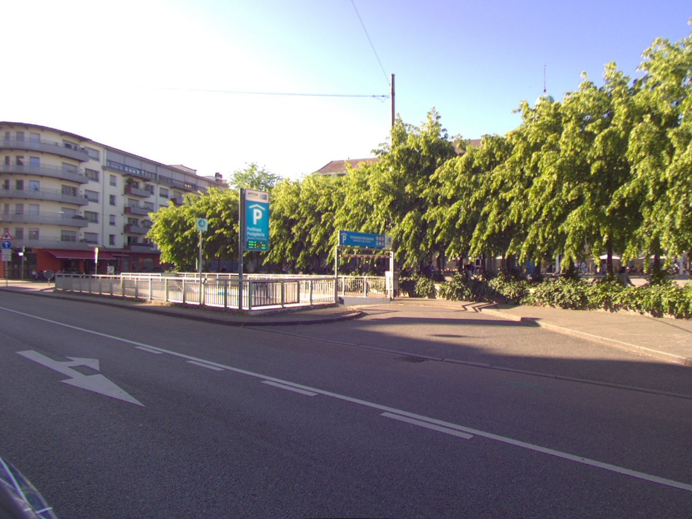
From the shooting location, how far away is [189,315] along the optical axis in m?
14.0

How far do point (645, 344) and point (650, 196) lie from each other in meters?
5.46

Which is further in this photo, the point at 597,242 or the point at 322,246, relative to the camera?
the point at 322,246

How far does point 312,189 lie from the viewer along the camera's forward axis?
28842 millimetres

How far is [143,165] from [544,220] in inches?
2655

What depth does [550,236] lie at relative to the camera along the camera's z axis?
14384 mm

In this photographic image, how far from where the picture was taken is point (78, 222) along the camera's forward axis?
183 feet

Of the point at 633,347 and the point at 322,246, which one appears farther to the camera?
the point at 322,246

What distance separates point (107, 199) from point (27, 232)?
11776 millimetres

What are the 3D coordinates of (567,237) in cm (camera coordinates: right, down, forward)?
(735, -71, 1421)

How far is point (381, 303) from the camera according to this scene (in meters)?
19.7

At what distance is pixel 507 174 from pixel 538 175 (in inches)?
43.1

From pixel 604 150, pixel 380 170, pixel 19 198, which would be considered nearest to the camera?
pixel 604 150

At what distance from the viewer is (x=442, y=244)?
19.1 m

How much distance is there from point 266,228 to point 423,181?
7.86 m

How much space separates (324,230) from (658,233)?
17.8 metres

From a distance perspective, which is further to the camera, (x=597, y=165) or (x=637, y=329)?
(x=597, y=165)

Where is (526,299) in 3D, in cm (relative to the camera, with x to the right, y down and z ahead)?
(650, 141, 1543)

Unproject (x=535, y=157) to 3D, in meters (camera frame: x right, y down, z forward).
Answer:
(6.05, -3.18, 13.69)

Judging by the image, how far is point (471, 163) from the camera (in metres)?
17.3

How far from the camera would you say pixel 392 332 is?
10.8 metres

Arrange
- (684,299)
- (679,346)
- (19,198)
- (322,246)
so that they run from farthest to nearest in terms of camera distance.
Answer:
(19,198) → (322,246) → (684,299) → (679,346)

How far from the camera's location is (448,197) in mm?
17274
